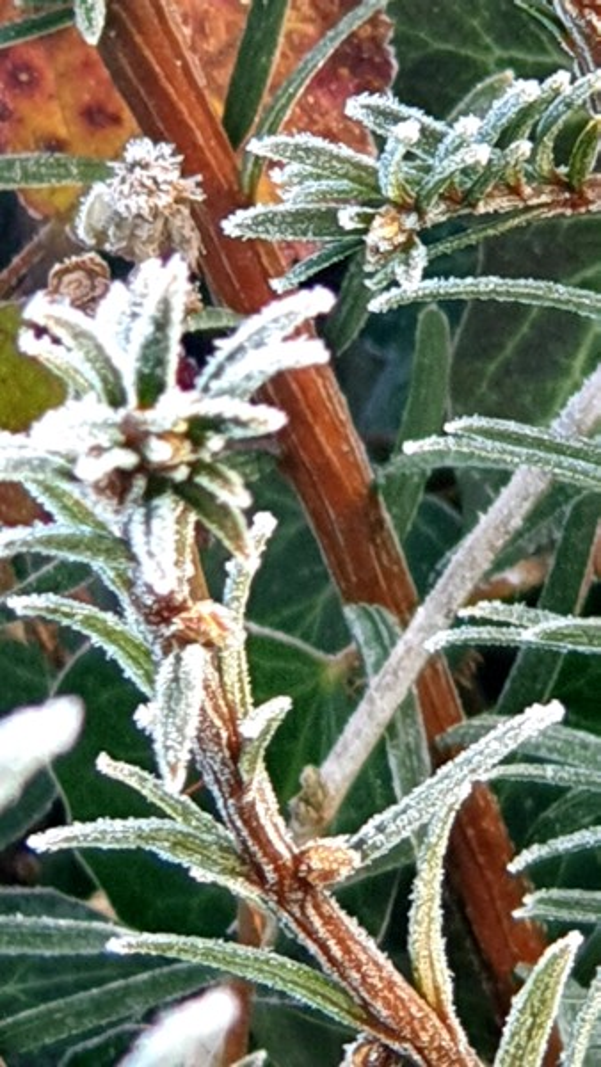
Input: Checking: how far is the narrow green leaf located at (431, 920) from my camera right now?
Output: 17 centimetres.
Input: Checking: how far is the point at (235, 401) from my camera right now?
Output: 14 centimetres.
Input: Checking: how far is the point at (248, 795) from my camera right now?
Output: 16 centimetres.
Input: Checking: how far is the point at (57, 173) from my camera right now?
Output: 23 centimetres.
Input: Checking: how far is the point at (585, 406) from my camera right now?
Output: 21 centimetres.
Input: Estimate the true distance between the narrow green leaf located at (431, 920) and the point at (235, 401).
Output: 6 centimetres.
